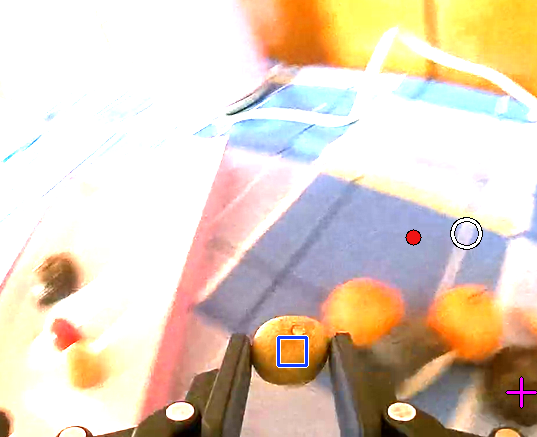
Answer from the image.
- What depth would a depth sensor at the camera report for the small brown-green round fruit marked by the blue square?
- The depth is 10.6 centimetres.
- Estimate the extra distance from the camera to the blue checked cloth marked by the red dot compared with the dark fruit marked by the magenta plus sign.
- by 10.8 centimetres
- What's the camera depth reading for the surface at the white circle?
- Estimated at 22.4 centimetres.
